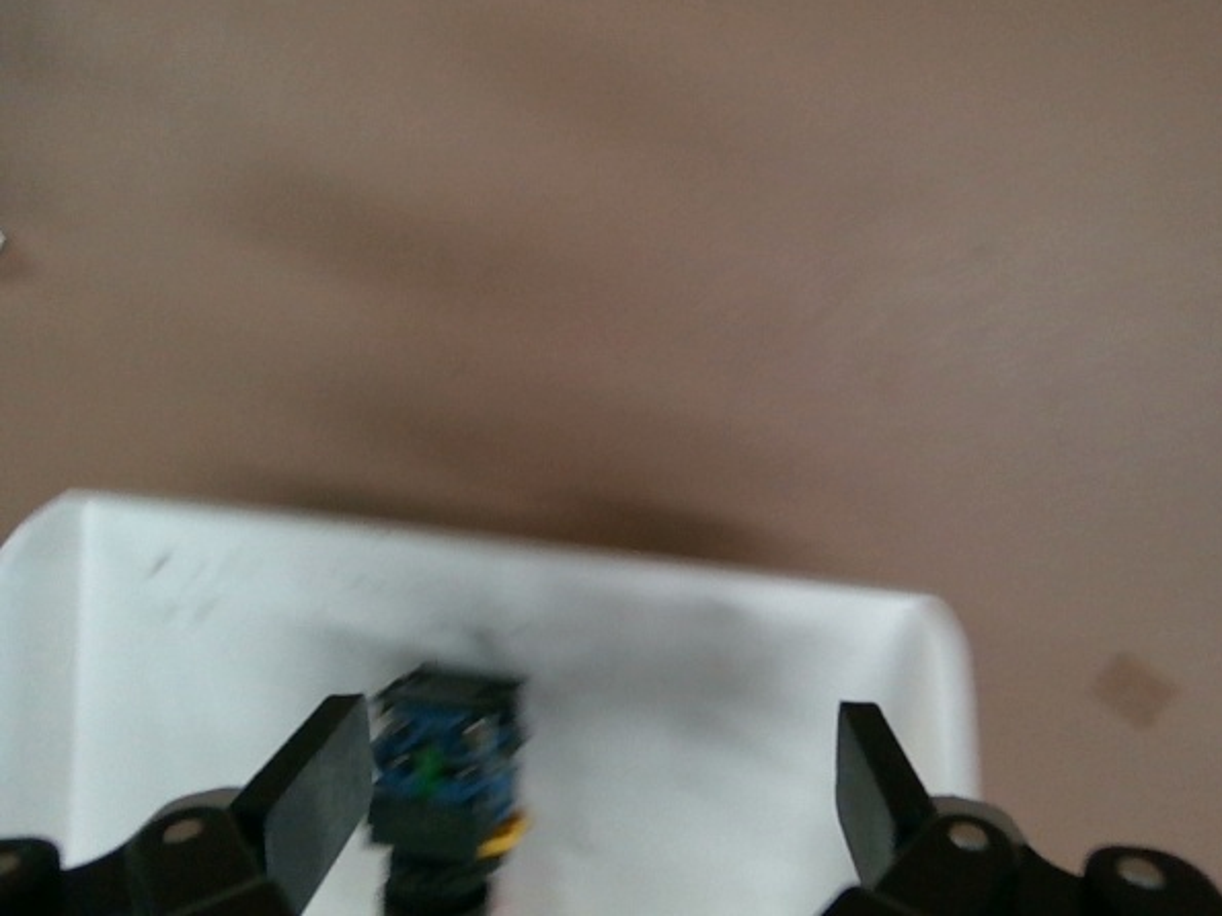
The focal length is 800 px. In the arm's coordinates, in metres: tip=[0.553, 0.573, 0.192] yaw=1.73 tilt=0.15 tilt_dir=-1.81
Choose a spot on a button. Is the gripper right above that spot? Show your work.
Button: at (442, 765)
Going straight down, the gripper lands at: (655, 619)
Gap right in the picture ≈ -0.055 m
Gap up in the picture ≈ -0.035 m
Picture right, in the arm's axes = (cos(yaw), sin(yaw)) = (cos(1.73), sin(1.73)) = (-0.159, 0.987)
Picture up, in the arm's axes = (-sin(yaw), cos(yaw)) = (-0.987, -0.159)
Move = gap right * picture right + gap up * picture up = -0.055 * (-0.159, 0.987) + (-0.035) * (-0.987, -0.159) = (0.043, -0.049) m
Goal = tip + move = (0.553, 0.573) + (0.043, -0.049) = (0.596, 0.524) m
Length of the move = sqrt(0.043^2 + (-0.049)^2) = 0.065 m
Lined up (within 0.02 m)? 0.065 >= 0.02, so no
